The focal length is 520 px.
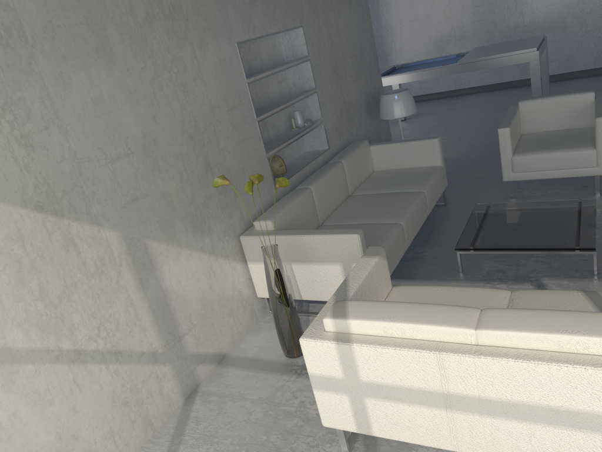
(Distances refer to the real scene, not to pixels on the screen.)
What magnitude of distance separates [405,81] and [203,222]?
14.5 ft

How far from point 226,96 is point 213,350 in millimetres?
1518

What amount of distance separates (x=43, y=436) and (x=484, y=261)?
8.77 feet

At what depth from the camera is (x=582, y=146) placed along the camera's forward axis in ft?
12.7

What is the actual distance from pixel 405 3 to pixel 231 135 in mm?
6376

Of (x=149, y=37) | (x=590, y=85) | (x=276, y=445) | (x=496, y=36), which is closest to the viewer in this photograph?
(x=276, y=445)

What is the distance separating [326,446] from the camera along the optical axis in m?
2.26

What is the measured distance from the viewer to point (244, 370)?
292 centimetres

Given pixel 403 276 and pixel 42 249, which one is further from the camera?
pixel 403 276

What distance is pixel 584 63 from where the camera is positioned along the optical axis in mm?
7648

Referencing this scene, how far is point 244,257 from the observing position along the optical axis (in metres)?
3.29

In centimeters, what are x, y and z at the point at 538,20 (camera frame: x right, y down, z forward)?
(350, -303, 768)

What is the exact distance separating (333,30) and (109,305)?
313 centimetres

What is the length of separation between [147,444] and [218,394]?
0.42m

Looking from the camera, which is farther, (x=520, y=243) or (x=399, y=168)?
(x=399, y=168)

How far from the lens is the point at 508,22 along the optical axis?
25.8 ft

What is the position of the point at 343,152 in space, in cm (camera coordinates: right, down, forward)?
(35, -60, 427)

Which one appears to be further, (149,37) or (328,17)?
(328,17)

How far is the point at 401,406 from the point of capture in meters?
1.91

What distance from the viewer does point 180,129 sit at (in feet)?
9.27

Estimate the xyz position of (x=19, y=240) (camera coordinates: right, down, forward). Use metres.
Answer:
(-1.10, 0.06, 2.03)

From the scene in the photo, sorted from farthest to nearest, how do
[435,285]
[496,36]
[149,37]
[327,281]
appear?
[496,36], [435,285], [327,281], [149,37]

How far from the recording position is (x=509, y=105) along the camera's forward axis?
7.20 meters
